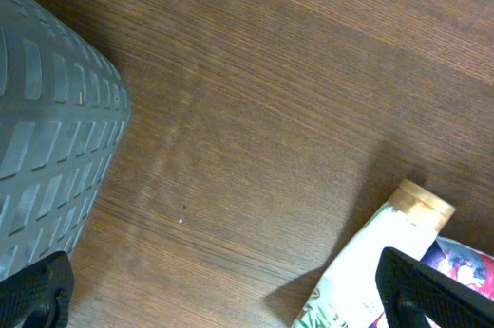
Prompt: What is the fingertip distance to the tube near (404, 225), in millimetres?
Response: Roughly 235 millimetres

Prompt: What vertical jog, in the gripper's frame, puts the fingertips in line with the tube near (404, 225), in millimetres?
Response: Down: 99 millimetres

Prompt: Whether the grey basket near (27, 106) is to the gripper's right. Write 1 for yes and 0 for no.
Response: 0

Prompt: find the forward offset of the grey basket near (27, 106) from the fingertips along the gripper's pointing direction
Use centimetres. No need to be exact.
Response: Roughly 5 centimetres

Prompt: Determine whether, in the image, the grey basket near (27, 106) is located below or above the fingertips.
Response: Above

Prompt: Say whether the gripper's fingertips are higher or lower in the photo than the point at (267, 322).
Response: Higher

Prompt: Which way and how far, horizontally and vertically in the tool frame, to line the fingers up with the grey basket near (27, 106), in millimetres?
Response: Left: 81 millimetres / up: 36 millimetres

